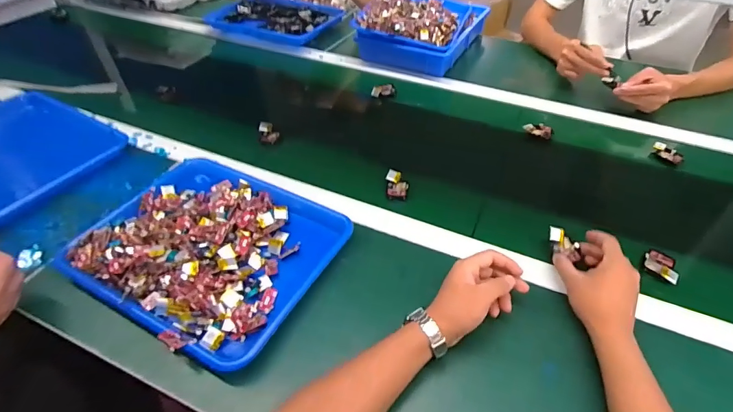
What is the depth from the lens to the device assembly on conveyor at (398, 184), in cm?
67.9
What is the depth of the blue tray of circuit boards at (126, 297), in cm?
58.0
